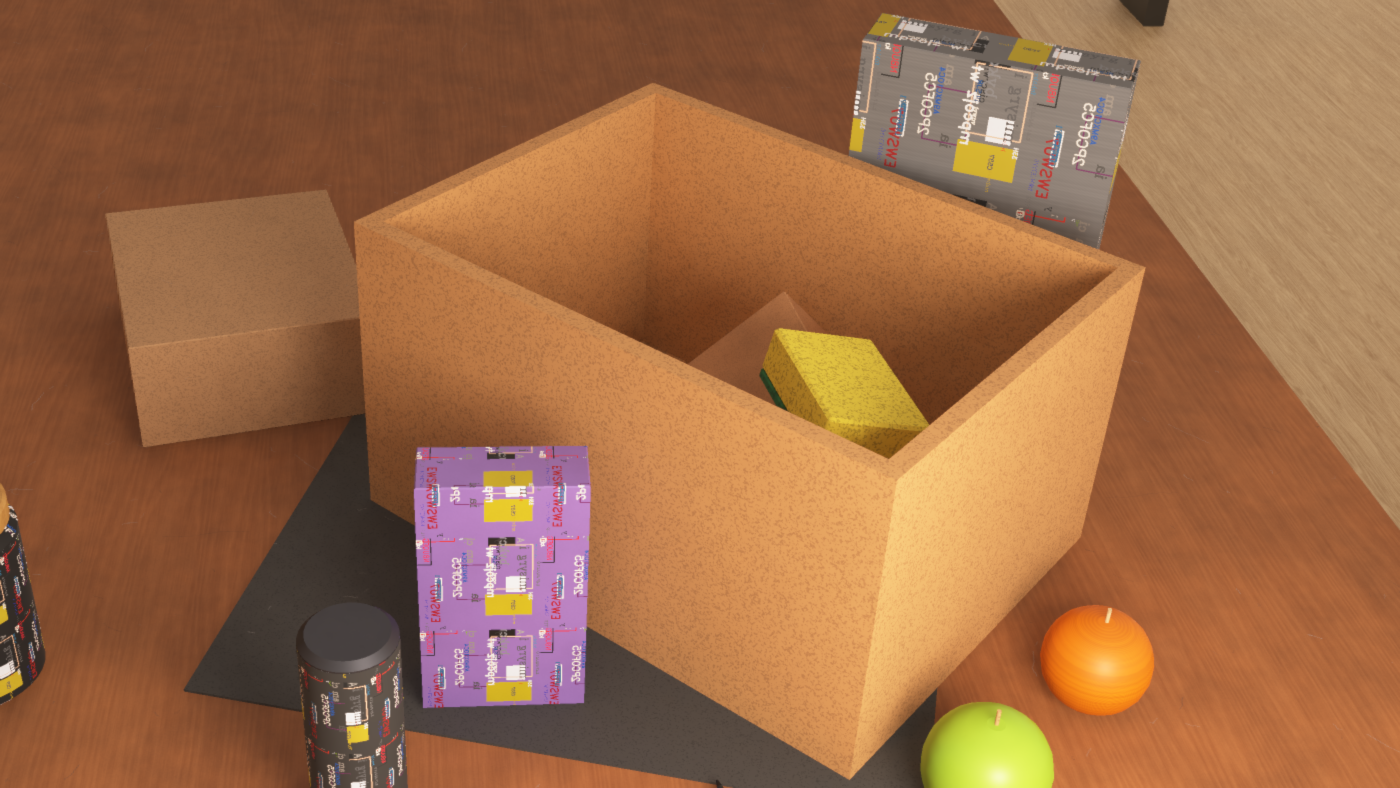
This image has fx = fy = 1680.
Question: The box at (502, 574) and the sponge at (841, 389): distance (inches)?
Answer: About 8.8 inches apart.

Question: From the camera's point of view, is the box at (502, 574) or the spot at pixel (1383, 223) farther away?
Answer: The spot at pixel (1383, 223), by depth.

Question: Depth of the sponge at (841, 389) from the viewer (inches)?
Answer: Depth: 38.9 inches.

